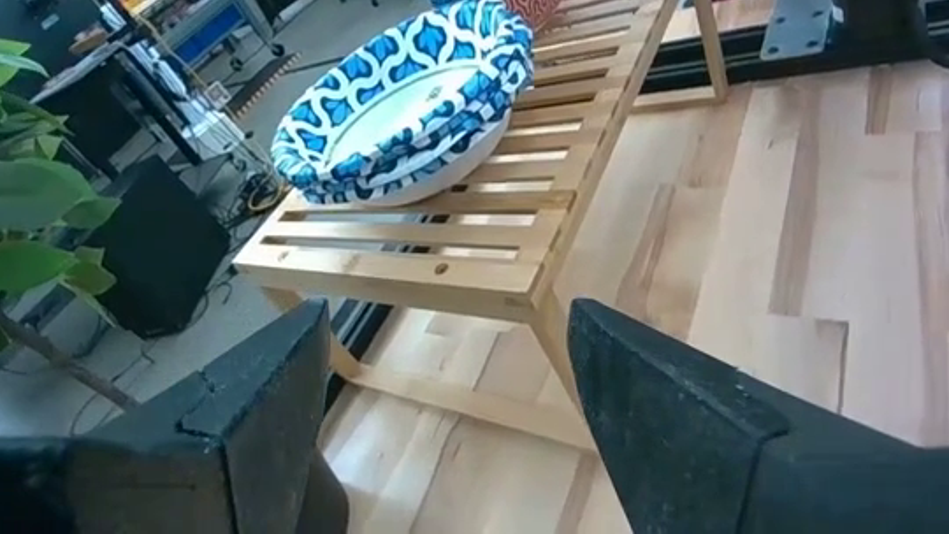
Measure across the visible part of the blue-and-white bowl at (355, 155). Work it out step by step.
Actual size ≈ 16.5 cm
Edges: (291, 181), (531, 36)
Size in the image = sqrt((531 - 291)^2 + (181 - 36)^2) = 280 px
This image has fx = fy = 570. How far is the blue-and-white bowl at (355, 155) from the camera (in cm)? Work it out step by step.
Distance from the camera = focal length * actual size / size in the image = 570 * 16.5 / 280 = 33.6 cm
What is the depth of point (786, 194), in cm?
44.1
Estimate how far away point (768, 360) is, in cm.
35.7
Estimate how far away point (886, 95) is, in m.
0.463
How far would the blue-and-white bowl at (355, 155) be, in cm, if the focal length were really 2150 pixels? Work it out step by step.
Distance from the camera = focal length * actual size / size in the image = 2150 * 16.5 / 280 = 126.7 cm
